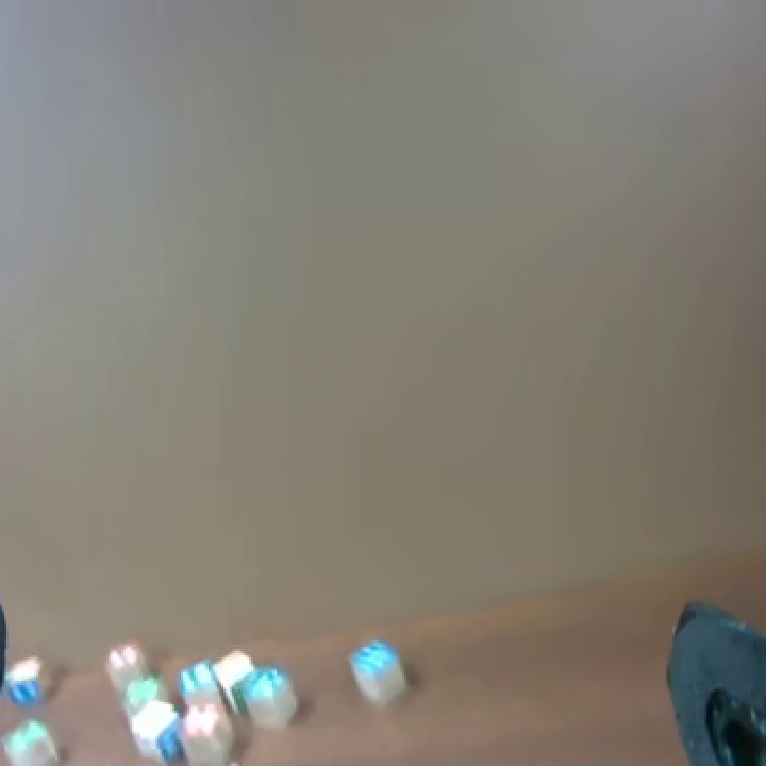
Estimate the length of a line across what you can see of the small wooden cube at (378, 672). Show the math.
Real span: about 4.7 cm
Endpoints: (368, 646), (390, 701)
Span in pixels = sqrt((390 - 368)^2 + (701 - 646)^2) = 59 px
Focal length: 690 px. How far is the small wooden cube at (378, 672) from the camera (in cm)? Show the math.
Distance = focal length * real span / span in pixels = 690 * 4.7 / 59 = 55.0 cm
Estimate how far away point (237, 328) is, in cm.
64.6
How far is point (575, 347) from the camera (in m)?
0.601
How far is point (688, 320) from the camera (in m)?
0.582
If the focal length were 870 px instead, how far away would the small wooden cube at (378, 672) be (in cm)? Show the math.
Distance = focal length * real span / span in pixels = 870 * 4.7 / 59 = 69.3 cm
